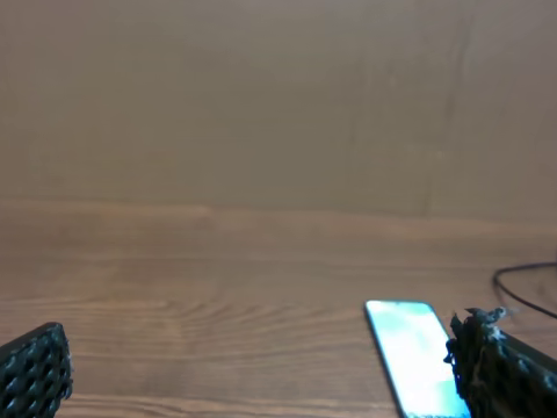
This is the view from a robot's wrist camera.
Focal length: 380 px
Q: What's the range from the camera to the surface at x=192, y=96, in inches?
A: Roughly 22.6 inches.
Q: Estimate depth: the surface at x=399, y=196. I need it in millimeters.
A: Roughly 667 millimeters.
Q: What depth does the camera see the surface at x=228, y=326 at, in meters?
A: Roughly 0.392 meters.
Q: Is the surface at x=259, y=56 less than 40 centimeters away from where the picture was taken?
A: No.
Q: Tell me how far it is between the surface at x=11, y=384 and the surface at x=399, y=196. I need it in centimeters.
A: Roughly 65.5 centimeters.
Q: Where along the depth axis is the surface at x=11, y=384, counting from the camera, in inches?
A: Roughly 2.7 inches.
